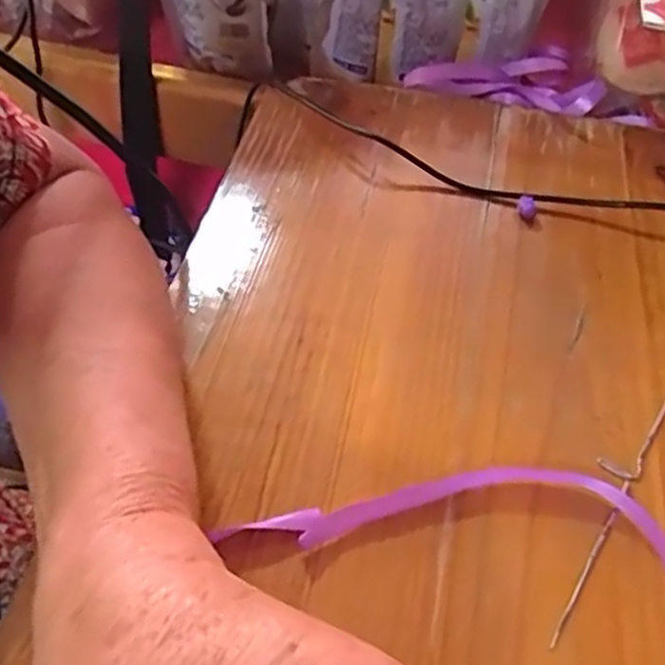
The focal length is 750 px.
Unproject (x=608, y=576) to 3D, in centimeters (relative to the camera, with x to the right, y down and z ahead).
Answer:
(9.8, 8.6, 26.1)

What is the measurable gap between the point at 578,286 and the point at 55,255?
0.23 m

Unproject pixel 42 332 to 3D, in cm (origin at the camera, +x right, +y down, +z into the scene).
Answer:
(-9.3, -0.1, 25.2)

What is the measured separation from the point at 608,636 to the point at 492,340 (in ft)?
0.44

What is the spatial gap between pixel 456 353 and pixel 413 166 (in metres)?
0.13

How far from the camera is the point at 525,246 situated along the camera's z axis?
37.9 centimetres

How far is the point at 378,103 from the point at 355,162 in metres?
0.06

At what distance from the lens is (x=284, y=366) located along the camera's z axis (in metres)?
0.33

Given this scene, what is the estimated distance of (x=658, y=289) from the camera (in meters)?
0.36

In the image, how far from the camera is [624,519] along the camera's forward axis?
27.6 centimetres

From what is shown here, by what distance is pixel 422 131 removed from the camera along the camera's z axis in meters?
0.45

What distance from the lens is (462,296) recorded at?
353 mm

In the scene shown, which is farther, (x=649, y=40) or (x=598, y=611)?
(x=649, y=40)

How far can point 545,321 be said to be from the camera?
344mm

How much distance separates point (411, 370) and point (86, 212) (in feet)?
0.48

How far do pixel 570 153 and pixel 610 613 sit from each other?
0.909 feet

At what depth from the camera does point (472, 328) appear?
0.34m

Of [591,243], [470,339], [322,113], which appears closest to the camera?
[470,339]

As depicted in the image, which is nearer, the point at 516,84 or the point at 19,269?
the point at 19,269

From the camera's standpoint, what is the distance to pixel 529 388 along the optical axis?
1.043 ft

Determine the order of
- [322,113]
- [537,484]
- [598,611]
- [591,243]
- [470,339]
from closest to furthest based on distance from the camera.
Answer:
[598,611]
[537,484]
[470,339]
[591,243]
[322,113]

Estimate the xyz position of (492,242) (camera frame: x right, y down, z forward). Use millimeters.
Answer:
(84, -47, 381)
